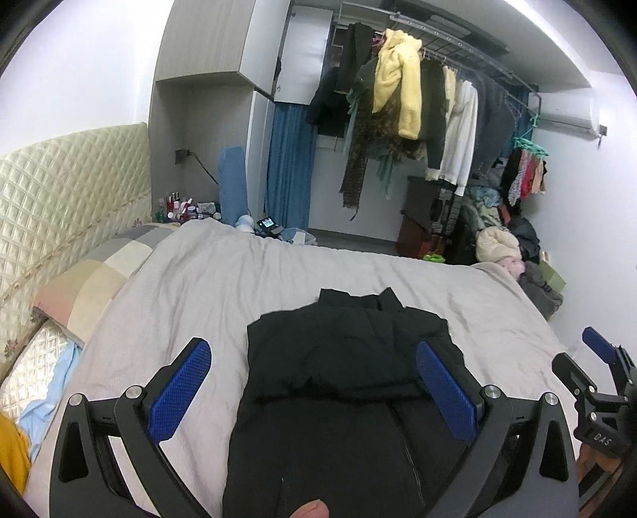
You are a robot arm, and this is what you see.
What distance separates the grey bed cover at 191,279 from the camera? 684 millimetres.
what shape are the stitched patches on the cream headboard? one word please diamond
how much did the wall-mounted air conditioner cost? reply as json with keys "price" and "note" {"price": null, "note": "can't tell the price from a photo"}
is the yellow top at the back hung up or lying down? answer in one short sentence it's hung up on the rail with the other clothes.
